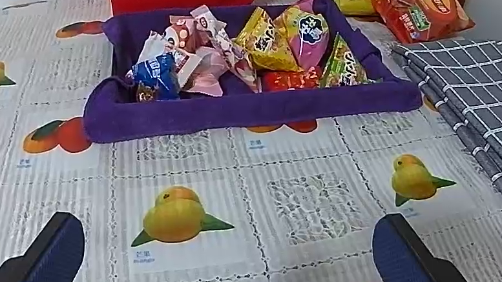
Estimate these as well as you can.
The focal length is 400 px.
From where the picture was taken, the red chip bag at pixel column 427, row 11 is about 0.585 meters away.
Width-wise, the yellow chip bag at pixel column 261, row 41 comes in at 0.050 meters.
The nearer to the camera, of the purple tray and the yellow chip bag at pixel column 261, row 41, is the purple tray.
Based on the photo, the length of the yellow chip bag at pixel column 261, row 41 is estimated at 0.075 meters.
